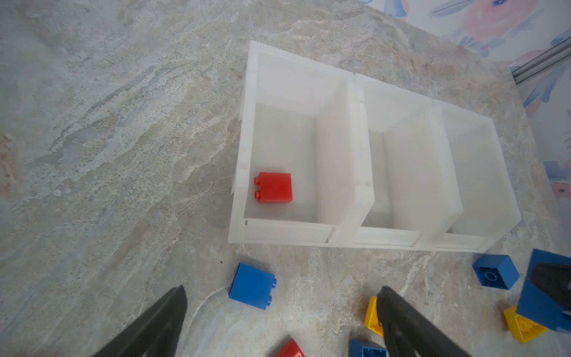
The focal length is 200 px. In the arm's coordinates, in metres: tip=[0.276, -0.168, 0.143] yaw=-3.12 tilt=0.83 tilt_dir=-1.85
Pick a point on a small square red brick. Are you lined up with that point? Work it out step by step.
Small square red brick: at (273, 187)
Going straight down, the gripper lands at: (246, 271)
Error right in the image ≈ 0.026 m
Error up in the image ≈ 0.081 m
Image right, in the arm's axes = (cos(yaw), sin(yaw)) = (cos(-3.12), sin(-3.12)) = (-1.000, -0.022)
Image up, in the arm's axes = (-sin(yaw), cos(yaw)) = (0.022, -1.000)
Move = error right × image right + error up × image up = 0.026 × (-1.000, -0.022) + 0.081 × (0.022, -1.000) = (-0.024, -0.082) m
New position = tip + move = (0.276, -0.168) + (-0.024, -0.082) = (0.252, -0.250) m
Distance to move = √((-0.024)² + (-0.082)²) = 0.085 m
Lined up (within 0.02 m)? 0.085 ≥ 0.02, so no
